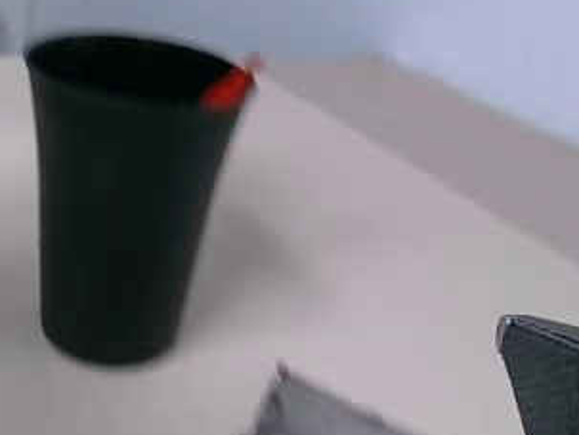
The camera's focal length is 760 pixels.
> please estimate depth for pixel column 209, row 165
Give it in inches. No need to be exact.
It's roughly 11 in from the lens.
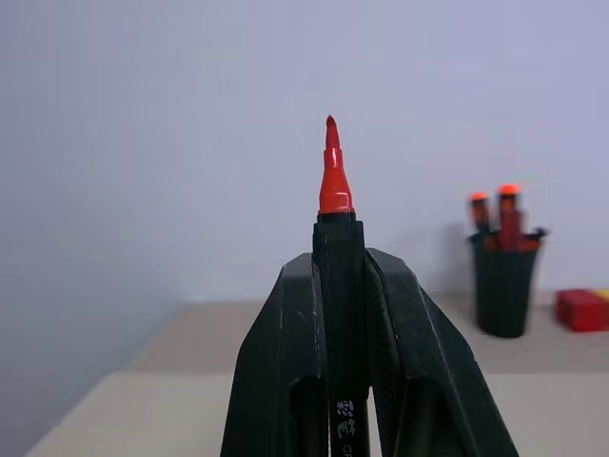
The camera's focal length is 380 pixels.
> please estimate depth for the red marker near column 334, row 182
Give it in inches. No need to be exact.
It's roughly 4 in from the lens.
